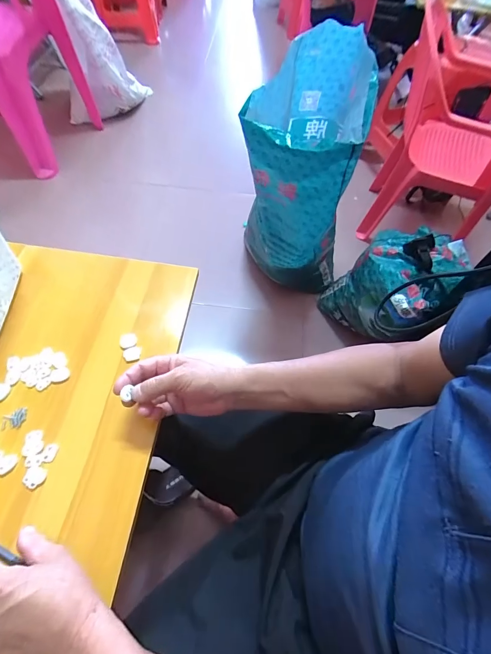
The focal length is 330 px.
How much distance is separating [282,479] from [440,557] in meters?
0.261

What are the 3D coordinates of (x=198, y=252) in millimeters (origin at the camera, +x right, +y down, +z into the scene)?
(-252, -396, 1769)

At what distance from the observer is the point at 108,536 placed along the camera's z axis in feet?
1.219

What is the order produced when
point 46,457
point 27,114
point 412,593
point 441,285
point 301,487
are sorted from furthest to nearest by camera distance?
point 27,114 → point 441,285 → point 301,487 → point 46,457 → point 412,593

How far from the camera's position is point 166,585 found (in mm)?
450

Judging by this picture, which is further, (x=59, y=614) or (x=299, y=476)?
(x=299, y=476)

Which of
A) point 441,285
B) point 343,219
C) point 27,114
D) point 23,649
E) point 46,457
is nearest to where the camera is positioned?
point 23,649

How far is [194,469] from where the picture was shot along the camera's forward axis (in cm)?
57.7

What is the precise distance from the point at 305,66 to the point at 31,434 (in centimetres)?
89.7

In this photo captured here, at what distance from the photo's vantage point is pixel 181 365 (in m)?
0.392

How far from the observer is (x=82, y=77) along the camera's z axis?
1403mm

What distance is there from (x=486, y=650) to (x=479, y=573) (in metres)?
0.034

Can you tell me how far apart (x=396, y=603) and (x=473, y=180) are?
4.006 feet

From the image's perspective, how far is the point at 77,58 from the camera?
1.339 m

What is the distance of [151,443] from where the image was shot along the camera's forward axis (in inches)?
16.47

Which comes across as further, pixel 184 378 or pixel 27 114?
pixel 27 114

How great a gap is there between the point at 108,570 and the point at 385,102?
1652 mm

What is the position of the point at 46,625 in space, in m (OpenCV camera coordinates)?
(-0.164, 0.246, 0.274)

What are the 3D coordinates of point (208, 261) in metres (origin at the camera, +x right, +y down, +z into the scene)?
(-0.199, -0.353, 1.795)

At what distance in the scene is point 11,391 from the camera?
43.8 cm

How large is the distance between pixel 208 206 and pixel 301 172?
922 mm

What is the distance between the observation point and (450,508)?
229 mm

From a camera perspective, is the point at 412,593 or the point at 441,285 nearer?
the point at 412,593
